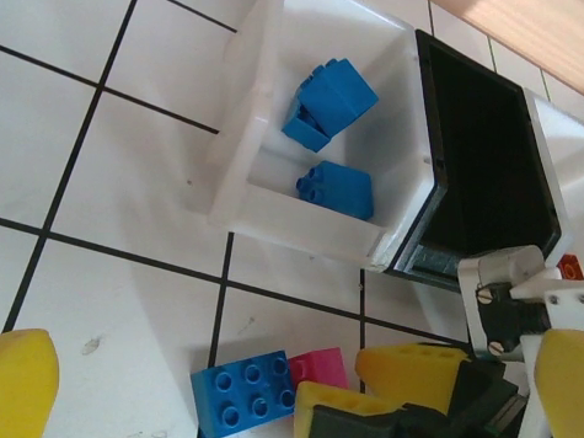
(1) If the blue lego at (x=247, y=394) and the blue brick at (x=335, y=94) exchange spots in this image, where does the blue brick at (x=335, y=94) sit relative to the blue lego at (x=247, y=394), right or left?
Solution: left
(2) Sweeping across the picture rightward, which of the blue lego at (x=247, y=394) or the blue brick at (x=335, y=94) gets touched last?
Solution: the blue brick
